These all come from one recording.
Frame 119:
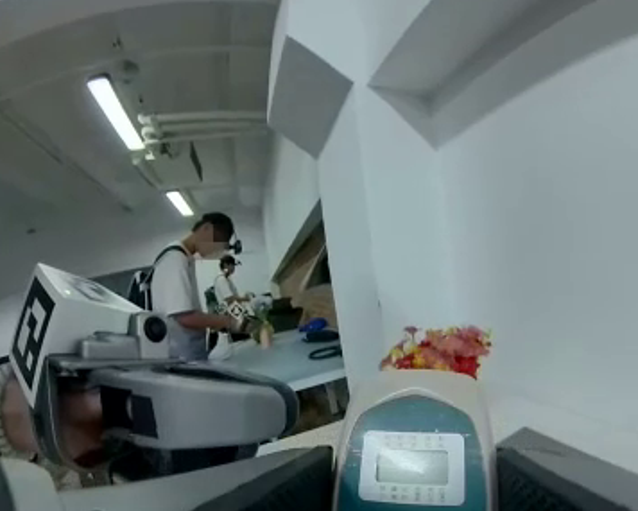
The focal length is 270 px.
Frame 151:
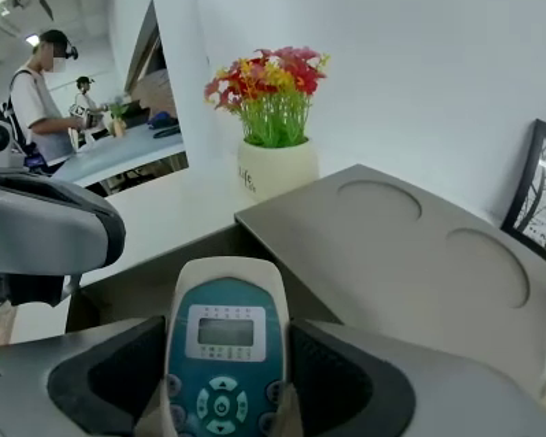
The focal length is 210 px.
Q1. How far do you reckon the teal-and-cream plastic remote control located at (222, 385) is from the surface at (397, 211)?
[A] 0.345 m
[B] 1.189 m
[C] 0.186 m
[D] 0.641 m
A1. [C]

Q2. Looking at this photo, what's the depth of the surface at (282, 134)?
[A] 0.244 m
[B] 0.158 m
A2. [A]

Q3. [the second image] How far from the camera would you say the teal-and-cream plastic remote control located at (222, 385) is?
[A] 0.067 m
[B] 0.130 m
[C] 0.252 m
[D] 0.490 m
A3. [A]

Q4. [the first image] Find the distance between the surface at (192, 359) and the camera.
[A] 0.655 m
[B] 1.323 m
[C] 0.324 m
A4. [B]

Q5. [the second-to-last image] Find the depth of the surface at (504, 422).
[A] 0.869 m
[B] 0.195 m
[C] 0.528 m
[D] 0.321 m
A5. [D]

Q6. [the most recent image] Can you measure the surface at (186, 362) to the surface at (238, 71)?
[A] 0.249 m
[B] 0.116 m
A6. [A]

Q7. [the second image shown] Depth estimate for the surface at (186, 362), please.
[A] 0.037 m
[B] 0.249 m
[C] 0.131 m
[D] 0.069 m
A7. [D]

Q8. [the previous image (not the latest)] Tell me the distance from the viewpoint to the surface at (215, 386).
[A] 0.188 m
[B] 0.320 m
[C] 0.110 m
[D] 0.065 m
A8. [C]

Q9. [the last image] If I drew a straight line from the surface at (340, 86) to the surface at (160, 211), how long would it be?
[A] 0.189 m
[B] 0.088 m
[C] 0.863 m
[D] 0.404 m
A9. [D]

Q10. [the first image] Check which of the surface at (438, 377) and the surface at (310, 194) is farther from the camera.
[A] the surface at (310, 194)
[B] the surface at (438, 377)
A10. [A]

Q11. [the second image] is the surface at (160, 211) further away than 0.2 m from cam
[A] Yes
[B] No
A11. [A]

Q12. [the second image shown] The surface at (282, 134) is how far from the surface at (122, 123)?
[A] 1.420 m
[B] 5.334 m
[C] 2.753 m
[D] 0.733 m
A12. [A]

